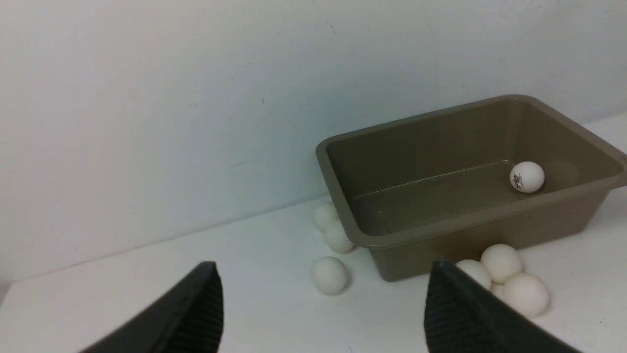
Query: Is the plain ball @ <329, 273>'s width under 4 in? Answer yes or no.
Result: Yes.
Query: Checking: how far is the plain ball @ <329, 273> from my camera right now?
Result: About 19.9 in.
